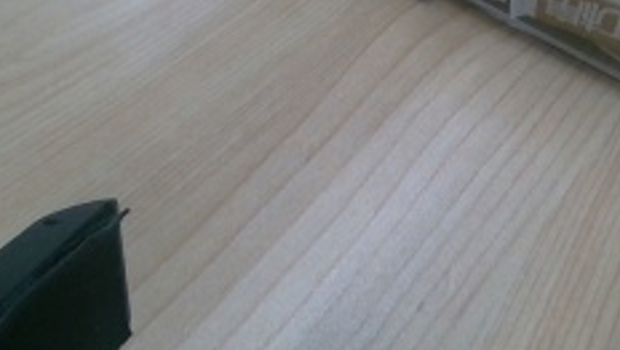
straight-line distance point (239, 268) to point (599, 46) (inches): 5.4
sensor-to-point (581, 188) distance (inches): 6.9
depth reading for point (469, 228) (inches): 6.7
